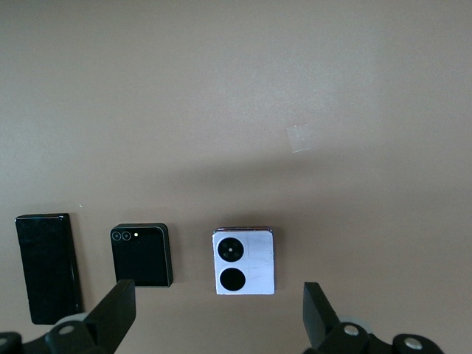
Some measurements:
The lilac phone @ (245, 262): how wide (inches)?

2.9

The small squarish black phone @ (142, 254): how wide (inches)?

2.9

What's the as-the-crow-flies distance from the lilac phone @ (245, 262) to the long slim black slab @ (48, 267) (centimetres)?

26.9

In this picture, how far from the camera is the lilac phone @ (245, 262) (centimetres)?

35.1

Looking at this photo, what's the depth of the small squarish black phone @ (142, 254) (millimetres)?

363

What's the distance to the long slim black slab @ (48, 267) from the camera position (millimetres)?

384

